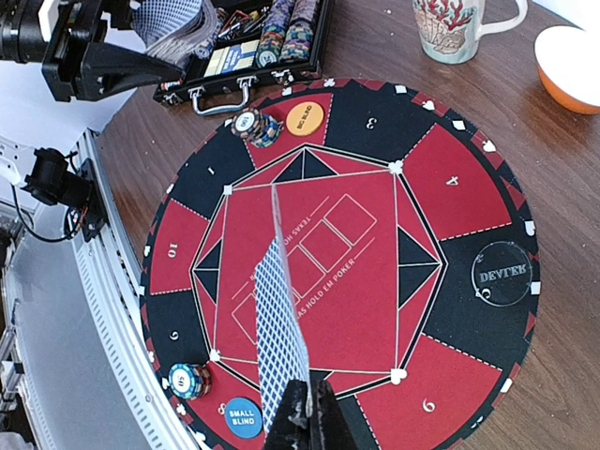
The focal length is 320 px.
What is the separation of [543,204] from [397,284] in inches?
6.77

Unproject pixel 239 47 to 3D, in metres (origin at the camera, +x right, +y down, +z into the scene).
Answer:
(-0.103, -0.276, 0.445)

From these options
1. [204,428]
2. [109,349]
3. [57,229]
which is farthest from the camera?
[57,229]

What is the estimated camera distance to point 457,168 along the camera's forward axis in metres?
0.298

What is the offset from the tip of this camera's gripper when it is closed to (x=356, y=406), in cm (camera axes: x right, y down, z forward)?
(4.8, 12.2, 17.6)

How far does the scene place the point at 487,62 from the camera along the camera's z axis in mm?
317

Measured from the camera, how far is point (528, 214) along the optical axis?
0.847 feet

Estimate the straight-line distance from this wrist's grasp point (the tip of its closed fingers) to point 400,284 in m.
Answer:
0.215

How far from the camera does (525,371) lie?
8.73 inches

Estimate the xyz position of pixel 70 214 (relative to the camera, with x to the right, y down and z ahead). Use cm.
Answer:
(-48.1, -1.6, 53.4)

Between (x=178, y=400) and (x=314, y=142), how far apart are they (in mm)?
360

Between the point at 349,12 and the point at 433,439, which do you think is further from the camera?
the point at 349,12

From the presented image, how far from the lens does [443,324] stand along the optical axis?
10.33 inches

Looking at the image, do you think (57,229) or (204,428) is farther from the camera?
(57,229)

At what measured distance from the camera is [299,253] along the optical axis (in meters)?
0.334

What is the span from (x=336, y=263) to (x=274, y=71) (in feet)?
0.854

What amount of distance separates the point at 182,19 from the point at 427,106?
0.273 metres

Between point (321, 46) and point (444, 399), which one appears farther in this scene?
point (321, 46)

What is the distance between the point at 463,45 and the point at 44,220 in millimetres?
886

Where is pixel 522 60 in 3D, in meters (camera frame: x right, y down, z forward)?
(0.274, -0.203, 0.300)

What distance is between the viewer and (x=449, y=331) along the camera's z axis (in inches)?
10.19

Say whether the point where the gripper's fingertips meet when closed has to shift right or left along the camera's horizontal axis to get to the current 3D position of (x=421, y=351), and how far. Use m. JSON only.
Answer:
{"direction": "right", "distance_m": 0.106}

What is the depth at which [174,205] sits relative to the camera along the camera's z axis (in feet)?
1.385

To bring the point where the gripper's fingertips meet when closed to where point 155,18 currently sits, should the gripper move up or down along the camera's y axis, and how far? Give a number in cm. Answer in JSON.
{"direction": "up", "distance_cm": 19.9}

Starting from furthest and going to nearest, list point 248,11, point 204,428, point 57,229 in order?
point 57,229 > point 248,11 > point 204,428

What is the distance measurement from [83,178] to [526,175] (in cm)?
68.6

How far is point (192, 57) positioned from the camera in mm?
492
